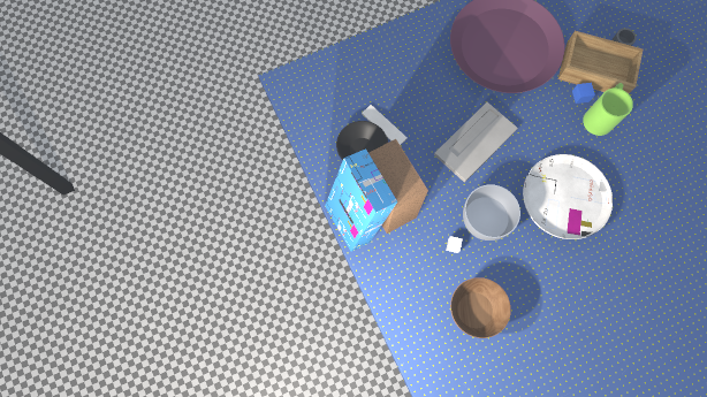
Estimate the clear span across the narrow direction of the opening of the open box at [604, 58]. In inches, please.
approx. 3 inches
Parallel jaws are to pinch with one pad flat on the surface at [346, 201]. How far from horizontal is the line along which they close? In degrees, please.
approx. 12 deg
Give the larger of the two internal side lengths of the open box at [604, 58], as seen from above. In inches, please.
approx. 6 inches
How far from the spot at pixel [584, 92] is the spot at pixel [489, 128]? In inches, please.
approx. 9 inches
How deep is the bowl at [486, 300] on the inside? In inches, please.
approx. 2 inches
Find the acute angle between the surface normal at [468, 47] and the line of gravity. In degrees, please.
approx. 1 deg
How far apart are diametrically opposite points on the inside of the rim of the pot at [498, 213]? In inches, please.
approx. 4 inches
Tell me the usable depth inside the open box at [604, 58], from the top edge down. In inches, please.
approx. 2 inches
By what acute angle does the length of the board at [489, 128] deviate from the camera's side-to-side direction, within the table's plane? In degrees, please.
approx. 45 deg
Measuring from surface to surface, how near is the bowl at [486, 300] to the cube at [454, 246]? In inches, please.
approx. 3 inches
